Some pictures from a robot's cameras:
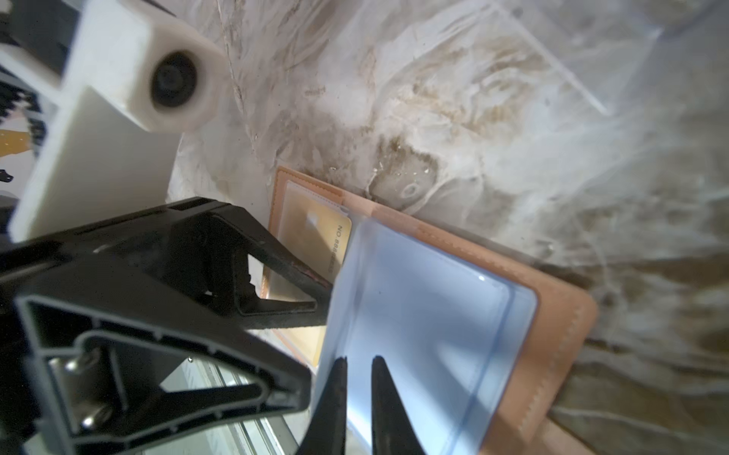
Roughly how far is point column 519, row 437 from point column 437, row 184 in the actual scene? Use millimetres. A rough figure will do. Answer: 87 mm
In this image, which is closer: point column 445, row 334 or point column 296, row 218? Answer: point column 445, row 334
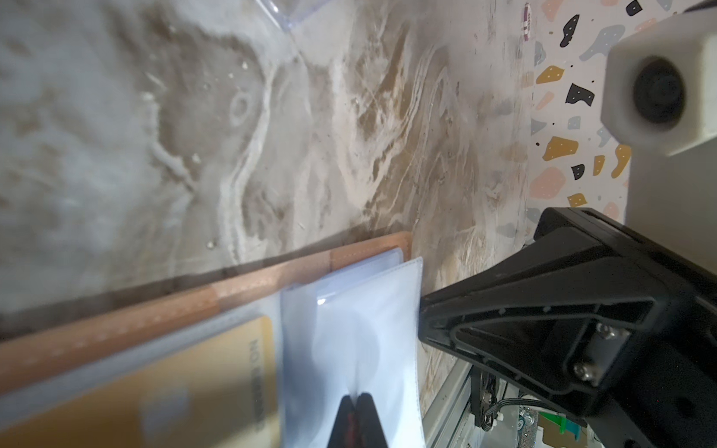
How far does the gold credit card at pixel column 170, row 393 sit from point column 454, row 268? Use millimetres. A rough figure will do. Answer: 204 mm
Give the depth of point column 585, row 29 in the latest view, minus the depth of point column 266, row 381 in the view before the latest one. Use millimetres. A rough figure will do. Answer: 436 mm
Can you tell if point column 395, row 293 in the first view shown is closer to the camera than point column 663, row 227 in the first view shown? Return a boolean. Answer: false
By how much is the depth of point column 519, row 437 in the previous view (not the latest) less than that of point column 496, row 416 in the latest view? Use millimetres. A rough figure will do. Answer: 253 mm
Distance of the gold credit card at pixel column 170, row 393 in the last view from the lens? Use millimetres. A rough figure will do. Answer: 60 mm
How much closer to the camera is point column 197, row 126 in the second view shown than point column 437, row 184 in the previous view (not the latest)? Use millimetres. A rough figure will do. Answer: 33 mm
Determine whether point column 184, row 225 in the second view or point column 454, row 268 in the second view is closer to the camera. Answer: point column 184, row 225 in the second view
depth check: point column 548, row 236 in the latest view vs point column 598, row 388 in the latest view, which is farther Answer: point column 548, row 236 in the latest view
